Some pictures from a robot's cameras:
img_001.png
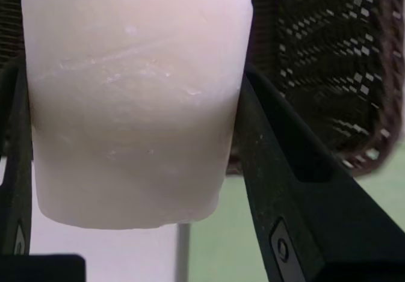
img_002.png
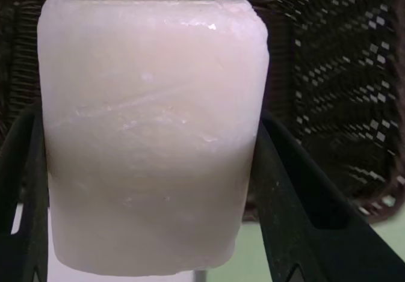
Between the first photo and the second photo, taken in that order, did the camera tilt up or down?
Up.

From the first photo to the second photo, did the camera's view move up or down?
Up.

